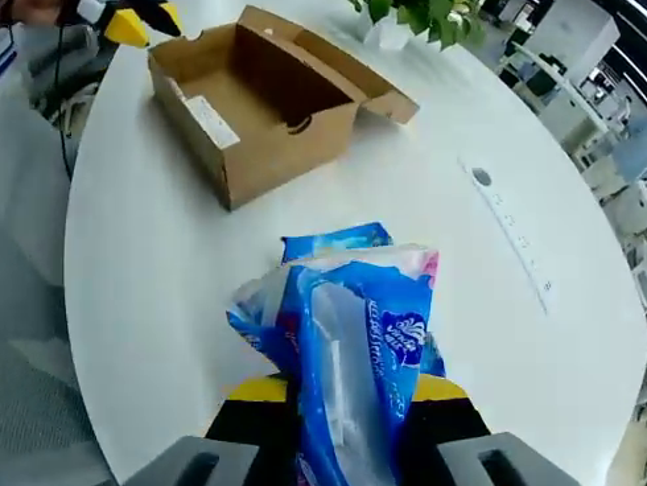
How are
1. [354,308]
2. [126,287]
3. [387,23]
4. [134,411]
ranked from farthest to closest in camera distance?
1. [387,23]
2. [126,287]
3. [134,411]
4. [354,308]

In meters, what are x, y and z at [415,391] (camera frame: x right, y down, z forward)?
(0.029, 0.049, 0.079)

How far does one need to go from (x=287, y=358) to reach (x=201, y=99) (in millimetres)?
289

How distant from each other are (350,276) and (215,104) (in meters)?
0.373

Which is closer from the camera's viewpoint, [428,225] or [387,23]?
[428,225]

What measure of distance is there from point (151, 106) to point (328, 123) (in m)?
0.297

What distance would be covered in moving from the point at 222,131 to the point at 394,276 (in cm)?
22.5

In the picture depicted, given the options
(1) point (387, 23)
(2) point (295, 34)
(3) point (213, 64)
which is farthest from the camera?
(1) point (387, 23)

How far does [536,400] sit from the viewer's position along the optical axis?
0.238 m

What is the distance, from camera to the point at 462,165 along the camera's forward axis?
401 millimetres

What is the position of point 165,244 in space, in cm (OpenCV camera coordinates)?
(-15.8, 0.1, 24.7)

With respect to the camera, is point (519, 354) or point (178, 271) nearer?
point (178, 271)

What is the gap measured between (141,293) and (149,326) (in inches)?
1.29

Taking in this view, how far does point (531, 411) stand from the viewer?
0.756 feet

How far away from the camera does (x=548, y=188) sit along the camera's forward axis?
18.24 inches

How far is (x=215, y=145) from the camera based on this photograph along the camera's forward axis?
0.212 m

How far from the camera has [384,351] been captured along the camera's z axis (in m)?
0.078

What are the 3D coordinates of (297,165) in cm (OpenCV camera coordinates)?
(-2.9, -8.4, 29.4)

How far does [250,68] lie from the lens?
1.211 ft

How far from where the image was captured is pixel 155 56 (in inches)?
11.29

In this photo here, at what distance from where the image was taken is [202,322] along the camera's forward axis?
8.78 inches

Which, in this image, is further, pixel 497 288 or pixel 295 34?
pixel 295 34

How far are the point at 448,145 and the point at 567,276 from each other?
32.1cm
